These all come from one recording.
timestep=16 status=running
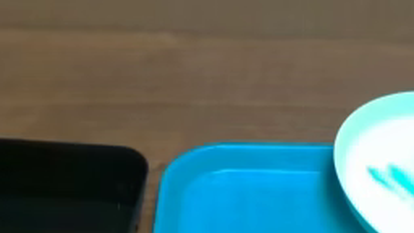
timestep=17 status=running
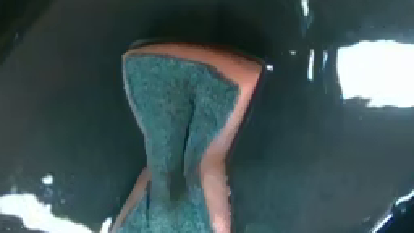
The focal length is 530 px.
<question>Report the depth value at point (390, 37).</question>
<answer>Around 0.208 m</answer>
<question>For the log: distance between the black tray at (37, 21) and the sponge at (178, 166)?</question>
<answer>Around 0.085 m</answer>
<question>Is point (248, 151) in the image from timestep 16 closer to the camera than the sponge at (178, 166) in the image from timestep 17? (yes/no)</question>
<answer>No</answer>
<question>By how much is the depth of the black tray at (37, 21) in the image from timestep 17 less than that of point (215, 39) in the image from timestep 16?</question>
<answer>0.383 m</answer>
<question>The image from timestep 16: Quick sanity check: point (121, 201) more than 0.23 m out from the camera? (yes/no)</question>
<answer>Yes</answer>
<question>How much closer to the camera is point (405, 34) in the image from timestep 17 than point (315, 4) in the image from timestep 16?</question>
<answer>0.396 m</answer>
